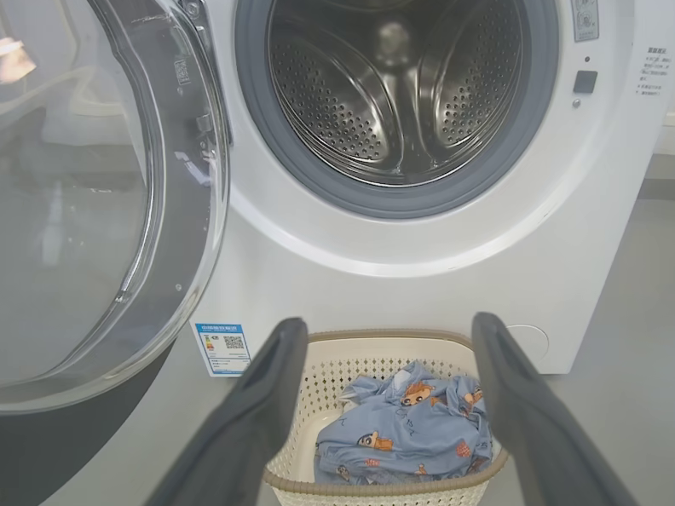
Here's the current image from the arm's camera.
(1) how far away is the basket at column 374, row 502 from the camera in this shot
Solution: 15.7in.
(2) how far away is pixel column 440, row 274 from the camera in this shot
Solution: 20.8in.
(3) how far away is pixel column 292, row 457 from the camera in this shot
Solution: 21.0in.
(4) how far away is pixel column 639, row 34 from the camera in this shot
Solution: 14.2in.
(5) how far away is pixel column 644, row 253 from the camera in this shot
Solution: 35.9in.
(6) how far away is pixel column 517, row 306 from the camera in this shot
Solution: 21.5in.
